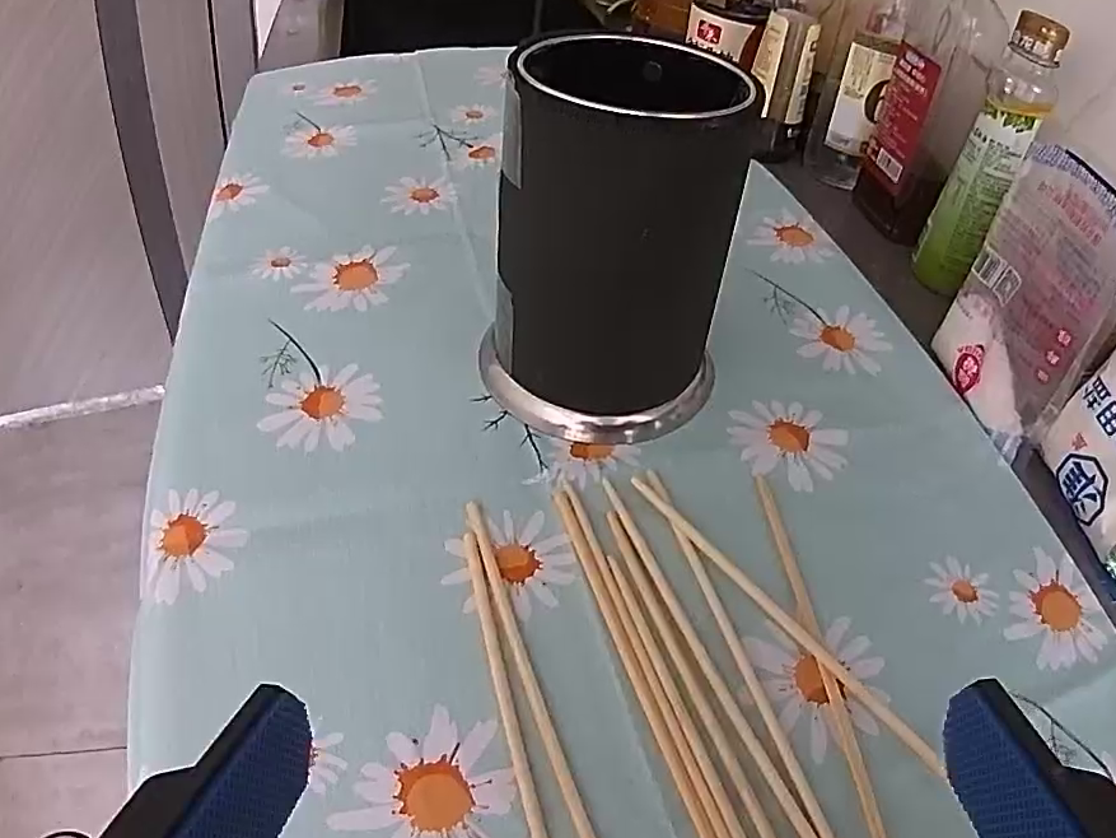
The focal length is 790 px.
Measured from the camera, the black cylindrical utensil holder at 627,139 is 26.7 cm away.
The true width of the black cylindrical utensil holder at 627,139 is 9.8 cm.
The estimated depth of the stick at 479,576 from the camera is 31.4 cm.
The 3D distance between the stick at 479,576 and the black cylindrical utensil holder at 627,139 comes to 18.0 cm.
